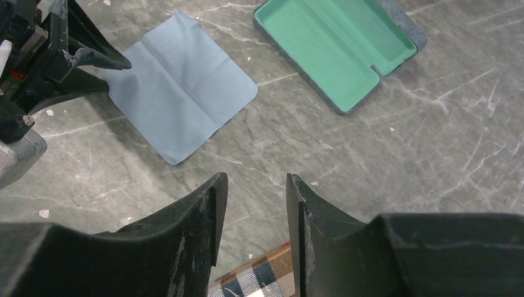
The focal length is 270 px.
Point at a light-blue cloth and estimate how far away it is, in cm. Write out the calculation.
Location: (184, 90)
Endpoints: (138, 42), (217, 130)
Size in the image = sqrt((217 - 138)**2 + (130 - 42)**2) = 118 px
True size ~ 13.8 cm
Depth = focal length * true size / size in the image = 270 * 13.8 / 118 = 31.6 cm
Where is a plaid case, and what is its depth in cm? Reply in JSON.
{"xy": [262, 278], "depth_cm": 25.3}
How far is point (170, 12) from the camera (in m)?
0.317
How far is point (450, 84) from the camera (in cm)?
34.0
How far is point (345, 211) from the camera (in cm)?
30.5
